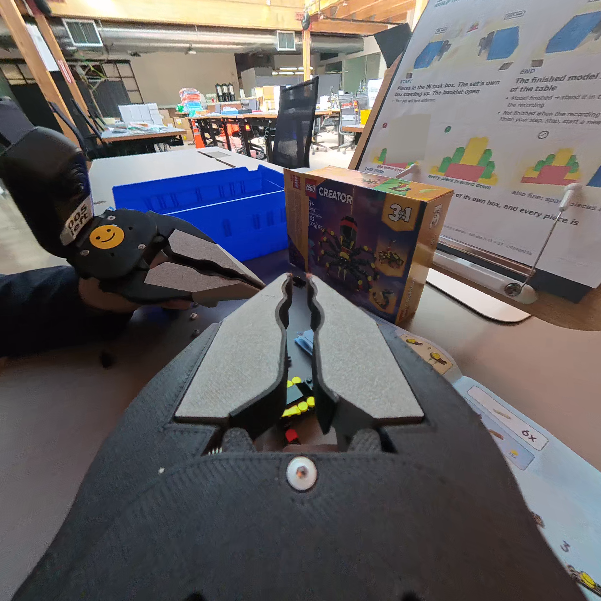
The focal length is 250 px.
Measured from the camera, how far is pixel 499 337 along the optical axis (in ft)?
0.88

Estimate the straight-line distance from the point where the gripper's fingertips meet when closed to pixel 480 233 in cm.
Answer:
21.1

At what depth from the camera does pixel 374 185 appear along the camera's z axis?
0.24m

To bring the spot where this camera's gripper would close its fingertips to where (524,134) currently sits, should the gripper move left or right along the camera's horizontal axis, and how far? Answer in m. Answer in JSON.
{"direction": "right", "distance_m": 0.203}

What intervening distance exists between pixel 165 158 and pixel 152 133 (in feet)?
4.40

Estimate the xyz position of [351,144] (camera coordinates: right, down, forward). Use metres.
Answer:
(0.997, -3.076, 4.971)

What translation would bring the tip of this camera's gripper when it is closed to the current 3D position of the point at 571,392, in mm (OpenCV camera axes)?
(234, 93, 64)

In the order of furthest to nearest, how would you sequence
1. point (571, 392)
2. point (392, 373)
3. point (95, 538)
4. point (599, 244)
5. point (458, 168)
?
point (458, 168) → point (571, 392) → point (599, 244) → point (392, 373) → point (95, 538)

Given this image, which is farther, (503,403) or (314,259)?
(314,259)

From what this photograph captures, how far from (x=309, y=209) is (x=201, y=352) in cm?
26.8

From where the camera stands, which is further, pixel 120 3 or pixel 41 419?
pixel 120 3

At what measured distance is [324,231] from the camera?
1.012 ft

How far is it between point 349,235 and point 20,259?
3.21 metres

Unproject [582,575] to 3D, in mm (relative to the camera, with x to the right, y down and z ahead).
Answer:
(151, 147, 135)

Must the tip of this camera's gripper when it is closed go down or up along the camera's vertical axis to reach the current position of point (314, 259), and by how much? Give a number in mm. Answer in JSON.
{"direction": "up", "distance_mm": 43}

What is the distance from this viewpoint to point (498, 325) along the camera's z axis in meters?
0.28

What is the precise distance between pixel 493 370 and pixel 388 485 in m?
0.25

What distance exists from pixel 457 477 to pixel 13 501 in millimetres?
278

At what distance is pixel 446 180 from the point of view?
0.28 meters

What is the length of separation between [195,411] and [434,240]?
0.25 meters

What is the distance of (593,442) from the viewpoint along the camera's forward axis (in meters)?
0.19

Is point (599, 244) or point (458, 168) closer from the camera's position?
point (599, 244)

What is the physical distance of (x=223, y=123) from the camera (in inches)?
180.17

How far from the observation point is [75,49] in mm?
4857

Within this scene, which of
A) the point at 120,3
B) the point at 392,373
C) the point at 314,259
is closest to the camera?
the point at 392,373

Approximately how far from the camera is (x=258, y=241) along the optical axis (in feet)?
1.34

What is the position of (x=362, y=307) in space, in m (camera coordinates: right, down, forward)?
(0.078, 0.009, 0.315)
